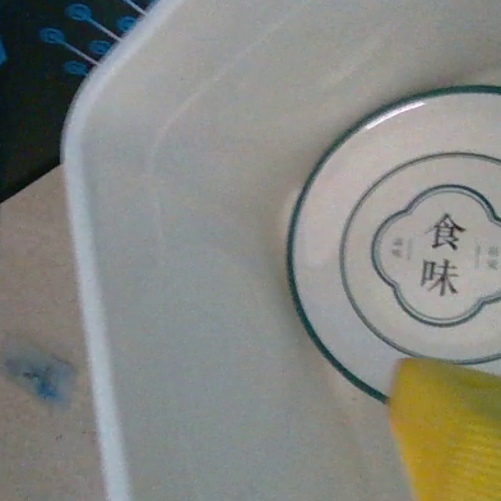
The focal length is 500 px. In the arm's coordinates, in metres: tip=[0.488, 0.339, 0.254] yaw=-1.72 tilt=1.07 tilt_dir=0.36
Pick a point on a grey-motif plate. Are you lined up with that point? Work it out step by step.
Grey-motif plate: at (440, 259)
Spot straight below the gripper: (490, 404)
Gap right in the image: about -0.007 m
Gap up in the image: about 0.075 m
Image right, in the arm's axes = (cos(yaw), sin(yaw)) = (cos(-1.72), sin(-1.72)) = (-0.149, -0.989)
Image up, in the arm's axes = (-sin(yaw), cos(yaw)) = (0.989, -0.149)
Move = gap right * image right + gap up * image up = -0.007 * (-0.149, -0.989) + 0.075 * (0.989, -0.149) = (0.075, -0.004) m
New position = tip + move = (0.488, 0.339) + (0.075, -0.004) = (0.563, 0.335) m
Length of the move = sqrt(0.075^2 + (-0.004)^2) = 0.075 m
Lined up (within 0.02 m)? 0.075 >= 0.02, so no
